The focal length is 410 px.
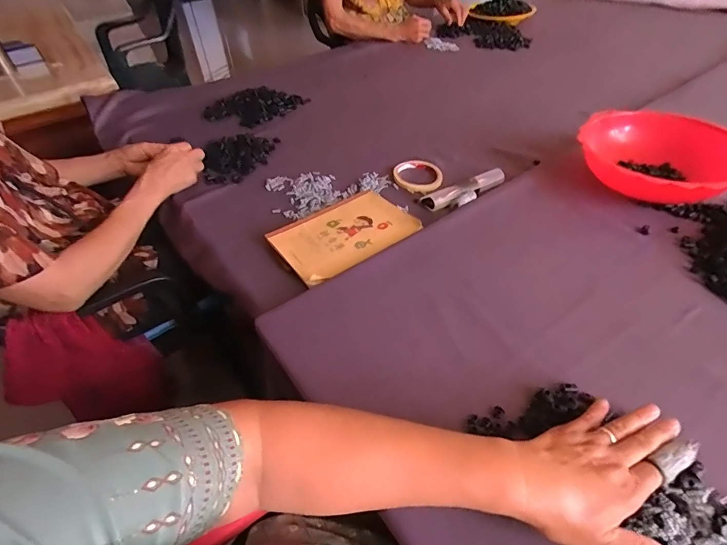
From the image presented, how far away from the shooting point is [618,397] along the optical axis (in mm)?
444

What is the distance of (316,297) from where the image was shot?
0.537 meters

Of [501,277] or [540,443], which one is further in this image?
[501,277]

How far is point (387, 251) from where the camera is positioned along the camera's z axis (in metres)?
0.613

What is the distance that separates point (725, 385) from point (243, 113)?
41.54 inches

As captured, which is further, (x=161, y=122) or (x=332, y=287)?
(x=161, y=122)

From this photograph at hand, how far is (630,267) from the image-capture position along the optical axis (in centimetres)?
57.4

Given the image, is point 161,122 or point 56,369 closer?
point 56,369

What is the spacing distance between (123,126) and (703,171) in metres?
1.336

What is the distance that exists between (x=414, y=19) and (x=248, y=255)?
1.135 metres

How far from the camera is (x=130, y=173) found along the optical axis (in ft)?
2.717

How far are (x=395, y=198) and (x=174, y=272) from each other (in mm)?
430

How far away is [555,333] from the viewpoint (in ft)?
1.661

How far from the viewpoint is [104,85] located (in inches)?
56.87

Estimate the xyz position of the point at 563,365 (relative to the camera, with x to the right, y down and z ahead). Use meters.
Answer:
(0.234, 0.108, 0.478)

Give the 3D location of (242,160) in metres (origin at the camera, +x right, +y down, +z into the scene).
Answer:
(-0.264, -0.244, 0.895)

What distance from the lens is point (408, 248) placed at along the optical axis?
611mm

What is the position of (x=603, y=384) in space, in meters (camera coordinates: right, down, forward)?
(0.268, 0.125, 0.458)

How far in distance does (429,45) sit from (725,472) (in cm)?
141.1

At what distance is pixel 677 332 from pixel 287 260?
515 millimetres

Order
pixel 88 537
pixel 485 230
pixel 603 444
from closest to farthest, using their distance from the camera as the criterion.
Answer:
pixel 88 537, pixel 603 444, pixel 485 230

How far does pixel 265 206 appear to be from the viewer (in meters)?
0.766

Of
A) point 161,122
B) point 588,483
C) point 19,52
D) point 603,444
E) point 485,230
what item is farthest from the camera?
point 19,52
